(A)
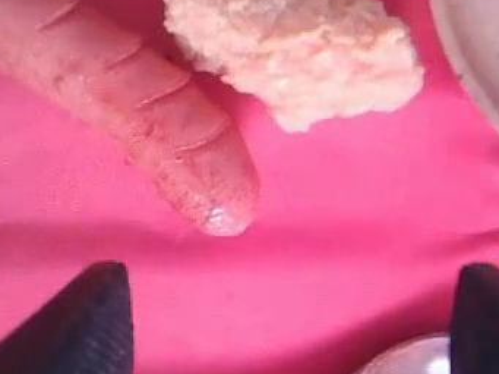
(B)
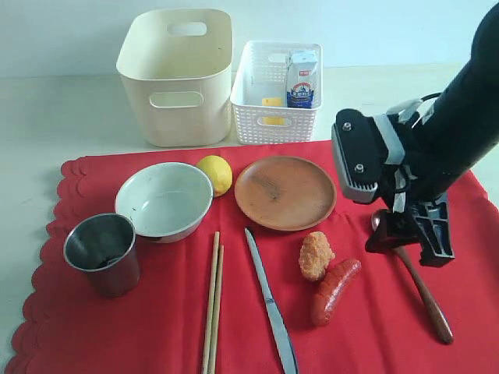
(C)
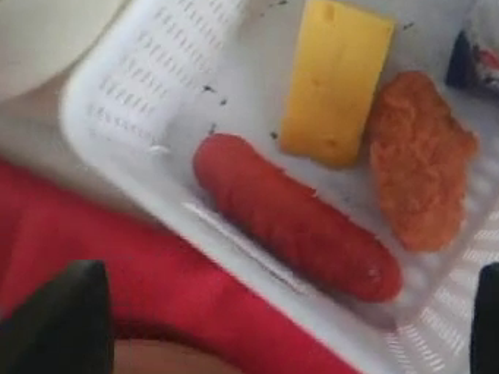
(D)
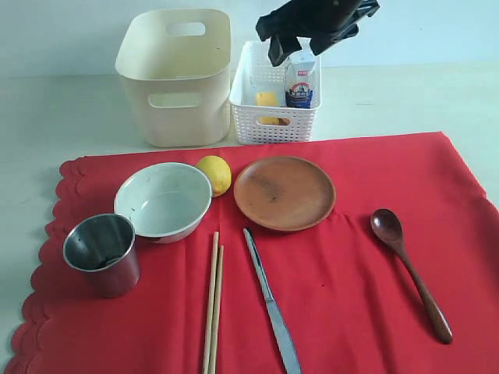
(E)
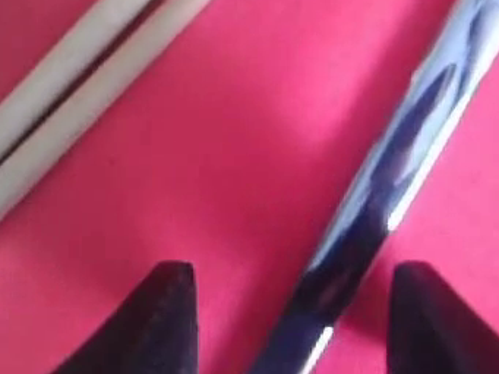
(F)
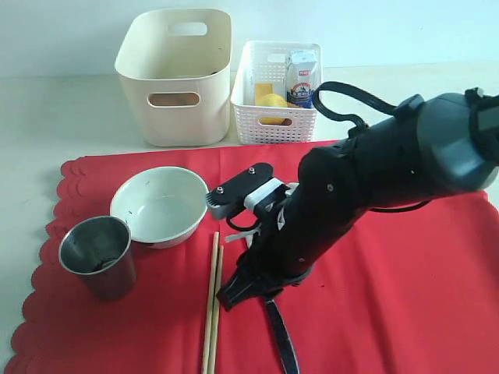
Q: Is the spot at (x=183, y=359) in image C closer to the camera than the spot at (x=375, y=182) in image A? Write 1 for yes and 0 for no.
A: 0
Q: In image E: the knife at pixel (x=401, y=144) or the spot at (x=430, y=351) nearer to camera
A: spot at (x=430, y=351)
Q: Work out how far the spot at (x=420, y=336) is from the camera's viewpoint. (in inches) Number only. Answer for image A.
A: 8.6
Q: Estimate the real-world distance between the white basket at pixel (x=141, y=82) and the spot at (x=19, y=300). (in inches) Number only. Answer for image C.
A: 4.2
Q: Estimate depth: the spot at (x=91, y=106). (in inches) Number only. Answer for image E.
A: 5.4
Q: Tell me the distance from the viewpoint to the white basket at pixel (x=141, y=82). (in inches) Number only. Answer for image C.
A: 10.2
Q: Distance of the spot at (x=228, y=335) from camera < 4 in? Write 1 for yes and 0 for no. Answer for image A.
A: 0
